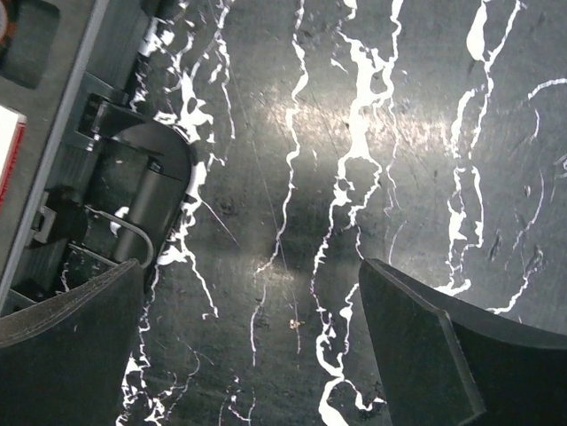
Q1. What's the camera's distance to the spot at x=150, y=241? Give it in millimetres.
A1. 211 mm

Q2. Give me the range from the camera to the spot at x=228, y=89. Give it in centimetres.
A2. 22.2 cm

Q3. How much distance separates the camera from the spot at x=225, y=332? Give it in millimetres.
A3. 241 mm

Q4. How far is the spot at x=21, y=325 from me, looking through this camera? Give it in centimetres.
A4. 7.9 cm

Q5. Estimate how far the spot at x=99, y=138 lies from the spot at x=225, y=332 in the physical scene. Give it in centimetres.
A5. 13.7 cm

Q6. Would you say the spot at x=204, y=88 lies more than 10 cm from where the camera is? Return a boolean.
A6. True

